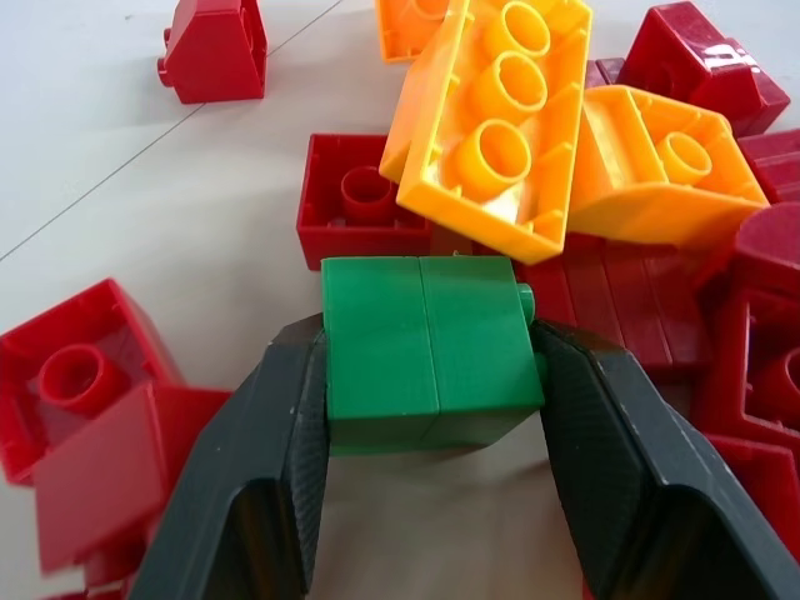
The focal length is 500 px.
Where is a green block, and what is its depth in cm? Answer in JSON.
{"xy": [381, 381], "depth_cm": 8.5}
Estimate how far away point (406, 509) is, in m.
0.100
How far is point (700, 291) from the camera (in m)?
0.107
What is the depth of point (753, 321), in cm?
10.0
